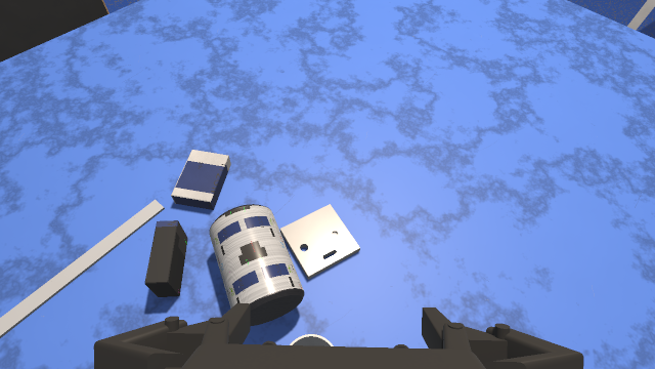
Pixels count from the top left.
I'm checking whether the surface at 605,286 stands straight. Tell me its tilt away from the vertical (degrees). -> 90
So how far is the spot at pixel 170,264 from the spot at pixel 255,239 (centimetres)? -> 10
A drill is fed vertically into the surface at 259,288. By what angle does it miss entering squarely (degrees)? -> 8
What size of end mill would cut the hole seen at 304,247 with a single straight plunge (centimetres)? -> 1
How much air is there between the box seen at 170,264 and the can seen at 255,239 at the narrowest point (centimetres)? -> 3
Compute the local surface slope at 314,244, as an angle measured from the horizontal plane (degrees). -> 0
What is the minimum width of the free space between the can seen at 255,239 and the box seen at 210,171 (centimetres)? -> 5
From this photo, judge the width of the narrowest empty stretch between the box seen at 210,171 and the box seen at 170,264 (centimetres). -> 4
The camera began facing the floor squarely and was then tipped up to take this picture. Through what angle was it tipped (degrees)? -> 34
